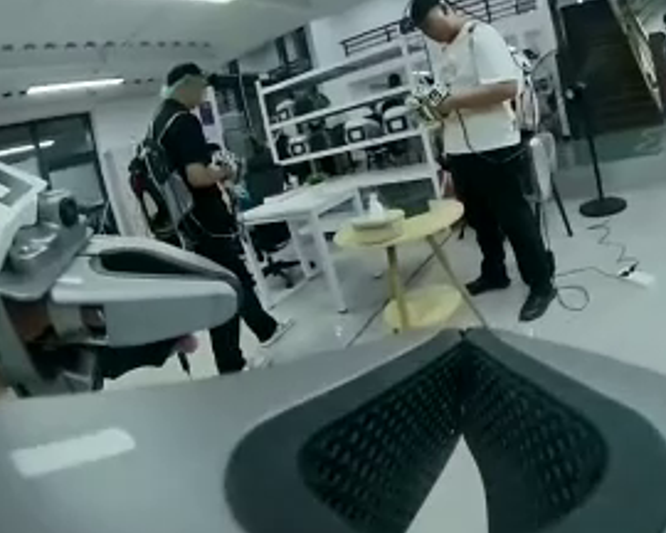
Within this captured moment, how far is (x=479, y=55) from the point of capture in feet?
4.41

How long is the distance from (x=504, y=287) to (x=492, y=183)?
765 millimetres

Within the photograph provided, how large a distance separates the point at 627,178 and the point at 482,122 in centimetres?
216.9

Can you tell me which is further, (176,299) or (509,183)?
(509,183)

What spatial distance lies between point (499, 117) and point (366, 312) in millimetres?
1523

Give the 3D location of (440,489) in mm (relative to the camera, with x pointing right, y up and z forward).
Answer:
(291, -736, 1166)

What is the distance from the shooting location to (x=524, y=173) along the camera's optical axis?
5.111 feet

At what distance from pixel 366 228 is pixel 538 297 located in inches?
40.45

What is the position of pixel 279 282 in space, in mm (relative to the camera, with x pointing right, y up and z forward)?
(-475, -147, 3577)

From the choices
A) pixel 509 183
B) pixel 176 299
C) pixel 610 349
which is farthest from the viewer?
pixel 509 183

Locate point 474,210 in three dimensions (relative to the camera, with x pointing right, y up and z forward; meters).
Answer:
(0.743, 0.275, 1.879)

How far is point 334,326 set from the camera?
2493mm

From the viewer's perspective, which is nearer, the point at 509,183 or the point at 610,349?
the point at 610,349

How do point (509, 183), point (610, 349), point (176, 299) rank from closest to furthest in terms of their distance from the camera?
point (176, 299)
point (610, 349)
point (509, 183)

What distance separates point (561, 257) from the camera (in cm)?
211.1

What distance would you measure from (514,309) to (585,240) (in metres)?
0.88

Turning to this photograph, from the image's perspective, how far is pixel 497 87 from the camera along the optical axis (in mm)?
1330

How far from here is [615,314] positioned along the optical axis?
4.726 ft

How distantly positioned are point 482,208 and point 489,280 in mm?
491

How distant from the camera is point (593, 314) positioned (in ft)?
5.00

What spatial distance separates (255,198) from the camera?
12.198 ft

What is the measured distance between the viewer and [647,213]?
205.7cm
